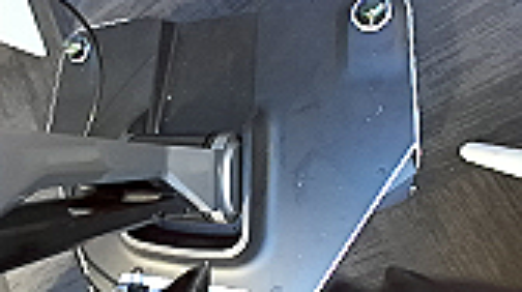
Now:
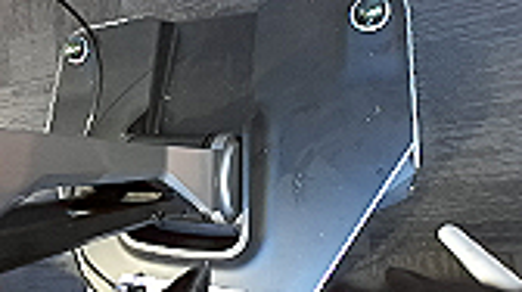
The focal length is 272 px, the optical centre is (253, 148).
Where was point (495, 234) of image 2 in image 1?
[512, 136]
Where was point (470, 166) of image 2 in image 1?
[462, 83]
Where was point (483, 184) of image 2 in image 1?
[480, 95]
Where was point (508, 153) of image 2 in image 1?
[490, 59]
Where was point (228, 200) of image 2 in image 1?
moved
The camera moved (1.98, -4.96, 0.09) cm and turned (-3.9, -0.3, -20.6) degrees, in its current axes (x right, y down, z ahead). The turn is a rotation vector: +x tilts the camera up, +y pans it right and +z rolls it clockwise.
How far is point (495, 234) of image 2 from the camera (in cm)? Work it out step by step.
In image 1: (512, 136)
Lens distortion: small
With the camera's turn undone = (512, 136) rotated by (3.9, 0.3, 20.6) degrees = (504, 210)
Shift in y = 210 - 234 = -24 px
Pixels from centre = 210 - 148 = 62 px
Depth = (focal length * move down - pixels from centre * move ahead) / shift = (272 * (-4.96) - 62 * 0.09) / (-24) = (-1349.12 - 5.58) / (-24) = -1354.7 / (-24) = 56.4 cm
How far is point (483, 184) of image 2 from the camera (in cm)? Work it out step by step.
In image 1: (480, 95)
Lens distortion: small
With the camera's turn undone = (480, 95) rotated by (3.9, 0.3, 20.6) degrees = (491, 161)
Shift in y = 161 - 184 = -23 px
Pixels from centre = 161 - 148 = 13 px
Depth = (focal length * move down - pixels from centre * move ahead) / shift = (272 * (-4.96) - 13 * 0.09) / (-23) = (-1349.12 - 1.17) / (-23) = -1350.29 / (-23) = 58.7 cm
